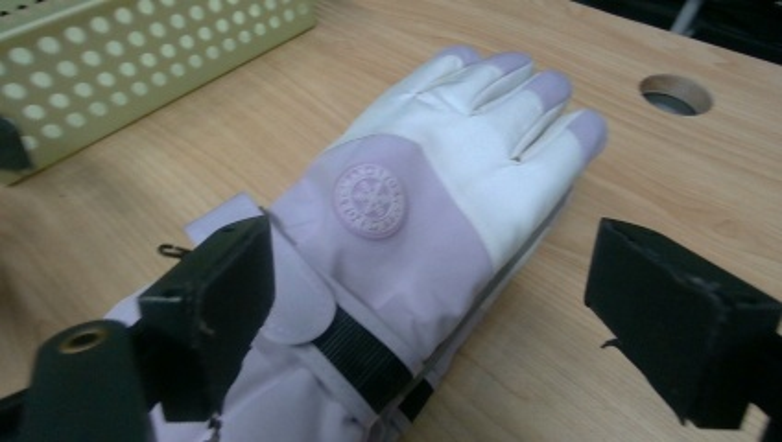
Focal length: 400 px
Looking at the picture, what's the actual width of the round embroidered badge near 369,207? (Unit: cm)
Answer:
~2.7 cm
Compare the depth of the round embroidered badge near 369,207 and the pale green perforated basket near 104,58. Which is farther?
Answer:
the pale green perforated basket
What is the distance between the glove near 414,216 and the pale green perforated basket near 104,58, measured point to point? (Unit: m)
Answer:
~0.240 m
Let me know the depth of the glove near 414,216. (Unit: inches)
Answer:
~6.1 in
